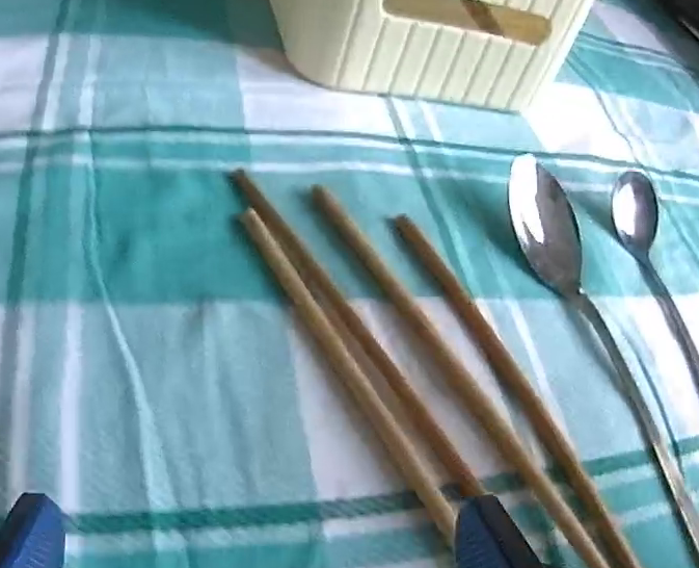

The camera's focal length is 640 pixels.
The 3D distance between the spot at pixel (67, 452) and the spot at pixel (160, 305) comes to 64 mm.
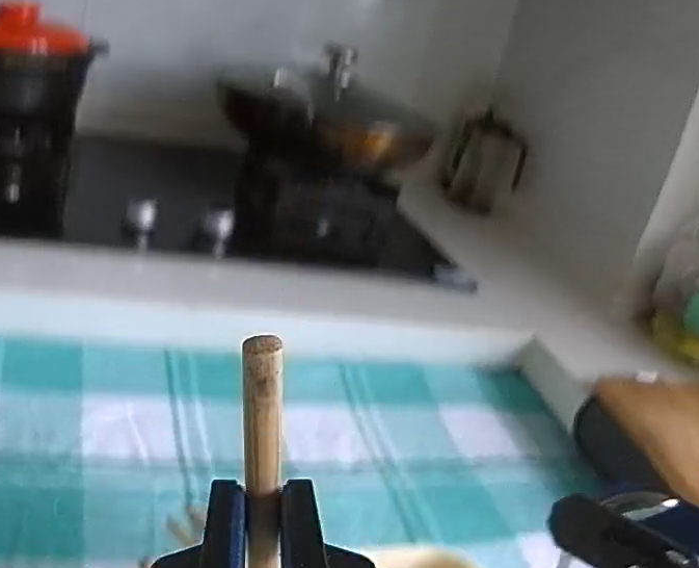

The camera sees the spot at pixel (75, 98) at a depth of 744 mm.
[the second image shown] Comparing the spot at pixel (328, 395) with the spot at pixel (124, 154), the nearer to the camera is the spot at pixel (328, 395).
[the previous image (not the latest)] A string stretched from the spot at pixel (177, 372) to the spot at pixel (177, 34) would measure 213 mm.
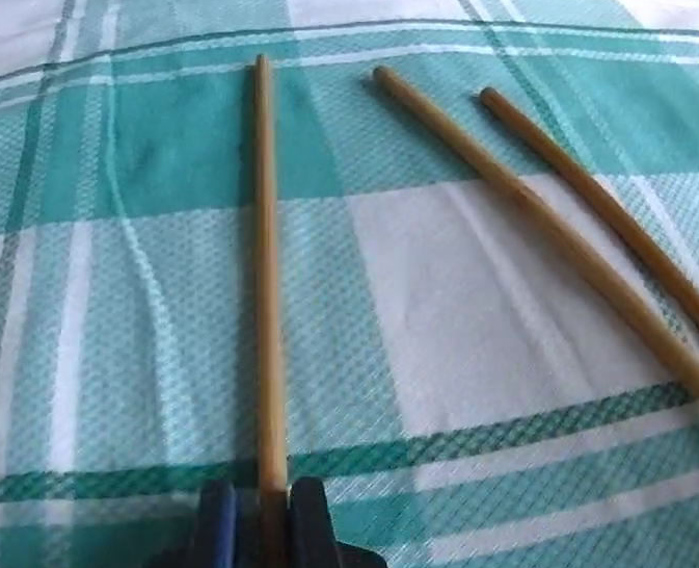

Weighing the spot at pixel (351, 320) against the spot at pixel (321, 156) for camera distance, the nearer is the spot at pixel (351, 320).
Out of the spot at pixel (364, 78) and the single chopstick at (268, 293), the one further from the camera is the spot at pixel (364, 78).
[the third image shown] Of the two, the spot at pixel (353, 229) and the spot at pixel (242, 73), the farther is the spot at pixel (242, 73).
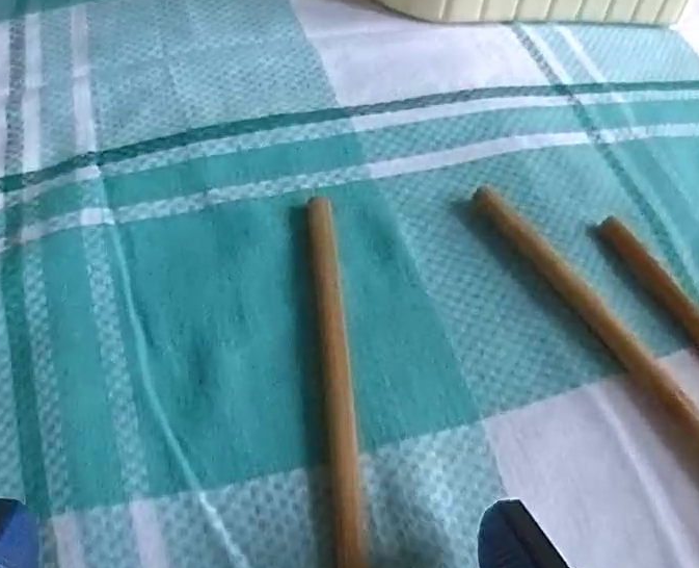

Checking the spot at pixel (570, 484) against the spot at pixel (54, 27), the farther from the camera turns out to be the spot at pixel (54, 27).
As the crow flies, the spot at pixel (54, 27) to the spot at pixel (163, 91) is 59 mm.
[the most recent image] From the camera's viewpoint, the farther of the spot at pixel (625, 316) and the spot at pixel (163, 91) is the spot at pixel (163, 91).
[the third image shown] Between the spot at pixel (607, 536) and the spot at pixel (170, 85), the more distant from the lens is the spot at pixel (170, 85).
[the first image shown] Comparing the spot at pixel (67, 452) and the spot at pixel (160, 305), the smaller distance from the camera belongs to the spot at pixel (67, 452).
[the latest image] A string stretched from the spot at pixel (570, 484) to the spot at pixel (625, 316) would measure 50 mm.
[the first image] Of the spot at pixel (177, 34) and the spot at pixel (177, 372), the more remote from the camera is the spot at pixel (177, 34).
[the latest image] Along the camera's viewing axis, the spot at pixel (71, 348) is 135 mm out.
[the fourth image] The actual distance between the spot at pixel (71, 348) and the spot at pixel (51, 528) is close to 42 mm.
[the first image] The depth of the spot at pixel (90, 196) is 241 mm.
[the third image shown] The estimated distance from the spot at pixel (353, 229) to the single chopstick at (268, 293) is 32 mm.
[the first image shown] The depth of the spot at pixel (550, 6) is 309 mm.
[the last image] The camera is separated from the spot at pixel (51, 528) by 113 mm.
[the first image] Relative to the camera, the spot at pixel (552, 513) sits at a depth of 205 mm.
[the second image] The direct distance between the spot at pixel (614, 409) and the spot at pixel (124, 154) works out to 747 mm.
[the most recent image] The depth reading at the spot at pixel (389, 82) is 196 mm.
